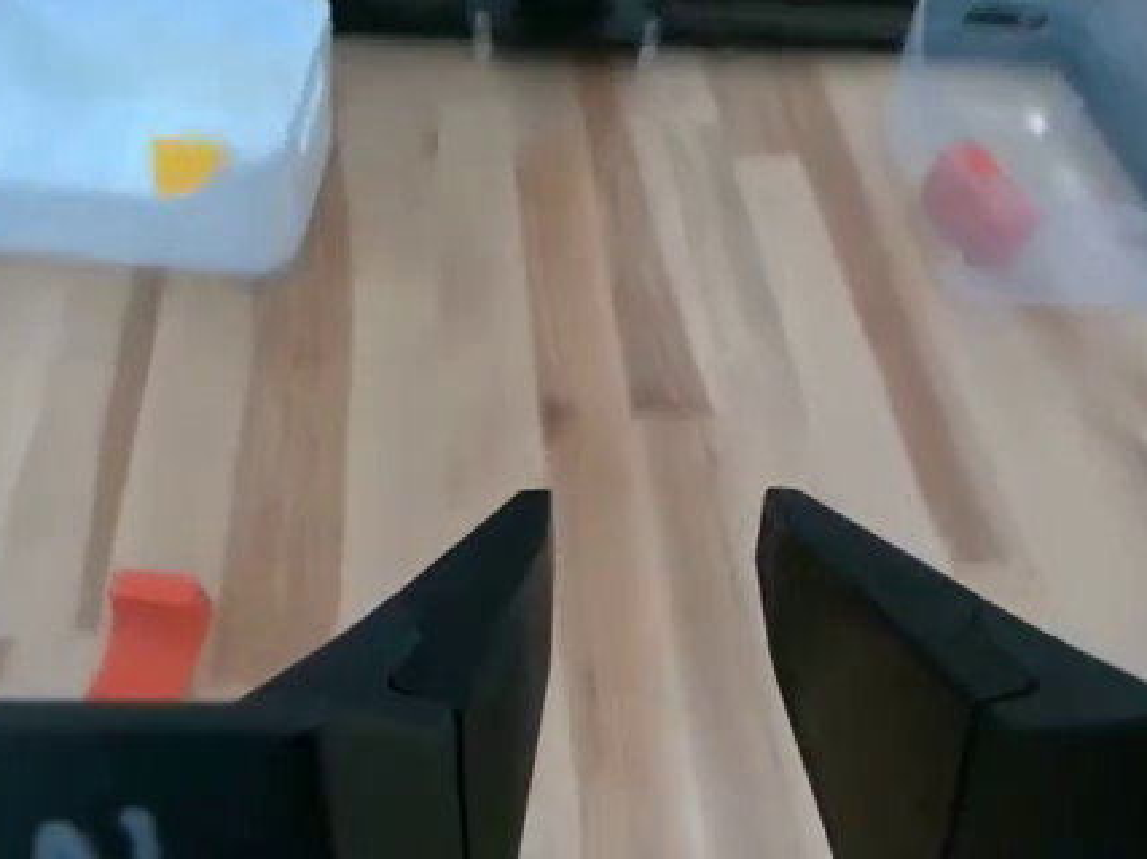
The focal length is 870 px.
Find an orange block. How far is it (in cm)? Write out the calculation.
Pixel: (151, 632)
Edges: (106, 629), (203, 650)
Span in pixels = √((203 - 106)² + (650 - 629)²) = 99 px
True span ≈ 3.4 cm
Depth = focal length × true span / span in pixels = 870 × 3.4 / 99 = 29.9 cm
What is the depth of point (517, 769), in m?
0.079
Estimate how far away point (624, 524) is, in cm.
37.8
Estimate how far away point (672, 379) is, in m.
0.426
